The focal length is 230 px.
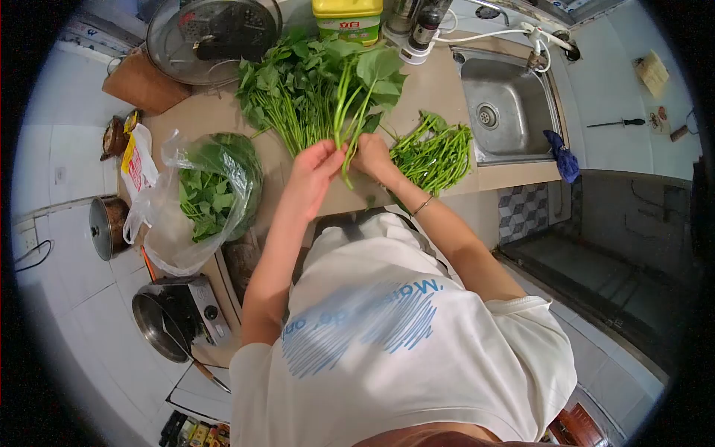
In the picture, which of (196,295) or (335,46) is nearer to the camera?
(335,46)

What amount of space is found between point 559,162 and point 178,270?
1068 mm

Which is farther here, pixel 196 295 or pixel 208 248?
pixel 196 295

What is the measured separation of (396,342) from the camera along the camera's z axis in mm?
182

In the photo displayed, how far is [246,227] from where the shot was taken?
1.644ft

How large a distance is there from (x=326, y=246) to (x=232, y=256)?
2.629ft

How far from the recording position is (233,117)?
51.1 centimetres

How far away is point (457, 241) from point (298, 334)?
295mm

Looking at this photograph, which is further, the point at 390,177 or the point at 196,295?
the point at 196,295

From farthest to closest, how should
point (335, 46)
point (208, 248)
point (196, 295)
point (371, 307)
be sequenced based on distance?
point (196, 295) > point (208, 248) > point (335, 46) > point (371, 307)

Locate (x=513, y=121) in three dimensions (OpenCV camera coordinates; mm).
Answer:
(614, -375, 713)

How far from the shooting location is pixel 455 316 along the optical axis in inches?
7.50

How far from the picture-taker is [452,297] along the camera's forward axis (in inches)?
8.29

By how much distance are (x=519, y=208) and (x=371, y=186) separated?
4.970 ft

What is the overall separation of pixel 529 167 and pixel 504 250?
780 mm

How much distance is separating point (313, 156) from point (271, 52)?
0.32 meters

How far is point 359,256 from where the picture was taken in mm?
338

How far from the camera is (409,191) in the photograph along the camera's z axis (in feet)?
1.37

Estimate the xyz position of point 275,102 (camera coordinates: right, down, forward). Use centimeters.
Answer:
(-19.6, -25.7, 45.5)

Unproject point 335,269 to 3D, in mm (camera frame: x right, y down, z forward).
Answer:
(-37, 80, 328)

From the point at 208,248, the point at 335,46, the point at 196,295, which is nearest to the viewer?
the point at 335,46

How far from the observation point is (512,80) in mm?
654

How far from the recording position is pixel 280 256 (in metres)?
0.32
